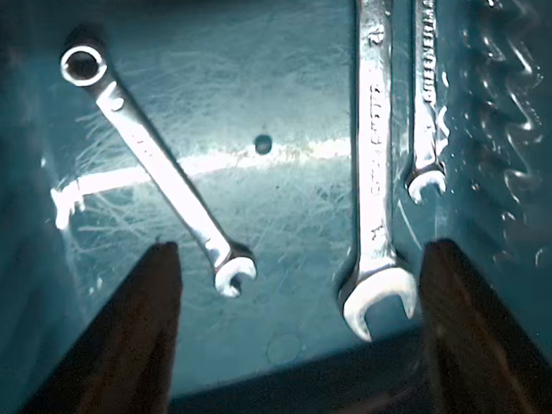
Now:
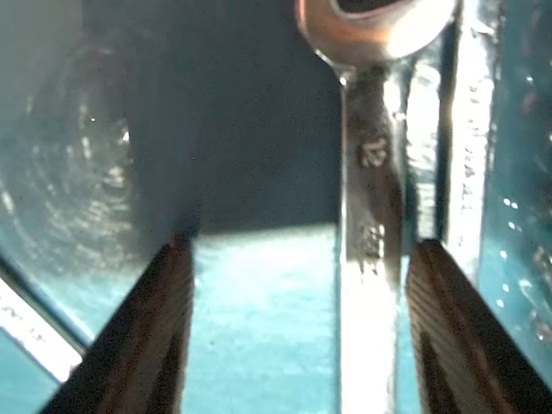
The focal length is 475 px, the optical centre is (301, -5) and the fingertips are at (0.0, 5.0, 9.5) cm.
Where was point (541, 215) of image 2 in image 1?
[466, 68]
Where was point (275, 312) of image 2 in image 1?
[317, 160]
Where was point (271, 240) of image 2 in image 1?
[317, 106]
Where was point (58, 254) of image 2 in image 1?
[186, 117]
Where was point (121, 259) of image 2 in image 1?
[226, 118]
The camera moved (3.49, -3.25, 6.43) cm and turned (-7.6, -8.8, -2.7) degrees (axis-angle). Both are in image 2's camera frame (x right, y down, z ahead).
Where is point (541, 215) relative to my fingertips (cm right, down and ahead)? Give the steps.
In image 1: (466, 68)
Lens distortion: small
Corrected for the turn = (466, 68) rotated by (7.6, 8.8, 2.7) degrees = (548, 17)
Disparity in y = 17 - 215 = -198 px
Pixels from centre = 17 - (-5) = 22 px
Depth = (focal length · move down - pixels from centre · move ahead) / disparity = (475 · (-3.25) - 22 · 6.43) / (-198) = (-1543.75 - 141.46) / (-198) = -1685.21 / (-198) = 8.5 cm
Right of the camera ≈ 4.3 cm
Down from the camera ≈ 3.7 cm
From the fingertips = (right, down, depth) - fingertips = (4.3, 3.7, 8.5) - (0.0, 5.0, 9.5) = (4.3, -1.3, -1.0) cm
Between the fingers? maybe
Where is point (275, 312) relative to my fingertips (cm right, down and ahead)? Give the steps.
In image 1: (317, 160)
Lens distortion: small
Corrected for the turn = (317, 160) rotated by (7.6, 8.8, 2.7) degrees = (383, 96)
Disparity in y = 96 - 312 = -216 px
Pixels from centre = 96 - (-5) = 101 px
Depth = (focal length · move down - pixels from centre · move ahead) / disparity = (475 · (-3.25) - 101 · 6.43) / (-216) = (-1543.75 - 649.43) / (-216) = -2193.18 / (-216) = 10.2 cm
Right of the camera ≈ -0.5 cm
Down from the camera ≈ 6.4 cm
From the fingertips = (right, down, depth) - fingertips = (-0.5, 6.4, 10.2) - (0.0, 5.0, 9.5) = (-0.5, 1.4, 0.7) cm
Between the fingers? maybe
